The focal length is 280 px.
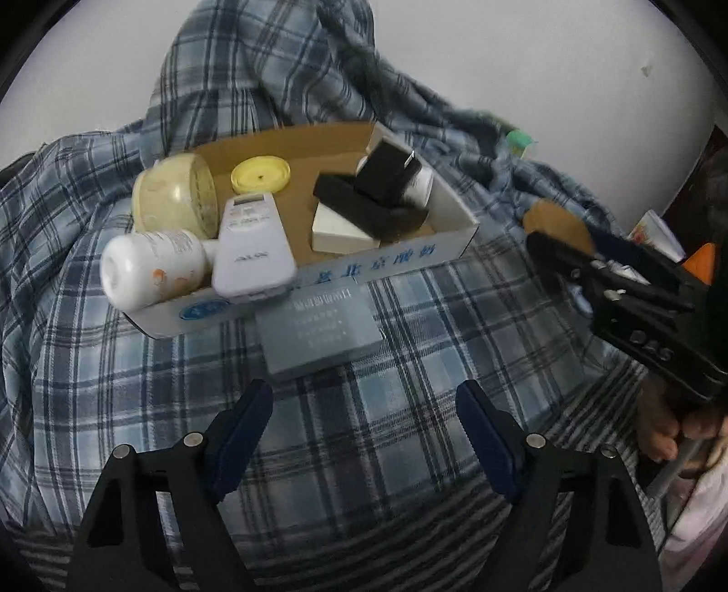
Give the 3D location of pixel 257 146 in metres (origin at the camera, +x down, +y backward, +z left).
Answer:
(-0.162, -0.233, 0.107)

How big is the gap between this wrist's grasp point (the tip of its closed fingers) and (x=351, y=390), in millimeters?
26

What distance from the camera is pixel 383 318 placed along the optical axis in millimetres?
181

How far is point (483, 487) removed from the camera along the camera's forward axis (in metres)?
0.12

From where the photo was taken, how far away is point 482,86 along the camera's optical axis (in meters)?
0.39

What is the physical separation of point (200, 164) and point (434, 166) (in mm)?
232

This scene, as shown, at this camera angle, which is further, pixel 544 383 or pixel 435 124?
pixel 435 124

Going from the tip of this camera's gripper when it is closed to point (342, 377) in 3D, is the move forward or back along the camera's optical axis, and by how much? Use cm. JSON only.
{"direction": "forward", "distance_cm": 2.5}

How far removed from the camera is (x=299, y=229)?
0.694 ft

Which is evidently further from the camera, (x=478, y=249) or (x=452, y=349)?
(x=478, y=249)

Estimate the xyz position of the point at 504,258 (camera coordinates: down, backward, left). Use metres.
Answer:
(-0.044, -0.228, -0.127)

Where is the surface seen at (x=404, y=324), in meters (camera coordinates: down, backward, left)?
(0.011, -0.181, -0.026)

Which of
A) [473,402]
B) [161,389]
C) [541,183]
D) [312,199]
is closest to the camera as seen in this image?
[473,402]

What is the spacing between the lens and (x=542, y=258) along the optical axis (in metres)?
0.13

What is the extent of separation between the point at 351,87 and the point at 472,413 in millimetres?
314

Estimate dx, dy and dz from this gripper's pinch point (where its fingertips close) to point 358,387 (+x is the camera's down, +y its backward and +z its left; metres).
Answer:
(0.010, -0.024, 0.003)

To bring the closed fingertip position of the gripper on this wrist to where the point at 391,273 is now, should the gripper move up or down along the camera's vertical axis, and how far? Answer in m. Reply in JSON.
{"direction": "up", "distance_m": 0.058}

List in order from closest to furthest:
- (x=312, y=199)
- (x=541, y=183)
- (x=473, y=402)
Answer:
1. (x=473, y=402)
2. (x=312, y=199)
3. (x=541, y=183)

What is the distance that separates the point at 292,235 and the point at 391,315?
98 mm

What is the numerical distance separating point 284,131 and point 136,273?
21.2cm

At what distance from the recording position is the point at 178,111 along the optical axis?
163 millimetres

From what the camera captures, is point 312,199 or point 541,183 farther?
point 541,183

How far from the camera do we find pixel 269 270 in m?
0.12

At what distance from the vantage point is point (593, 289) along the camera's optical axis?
3.93 inches

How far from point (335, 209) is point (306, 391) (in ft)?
0.41

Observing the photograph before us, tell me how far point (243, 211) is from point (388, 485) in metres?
0.19

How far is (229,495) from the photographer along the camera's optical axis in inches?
4.30
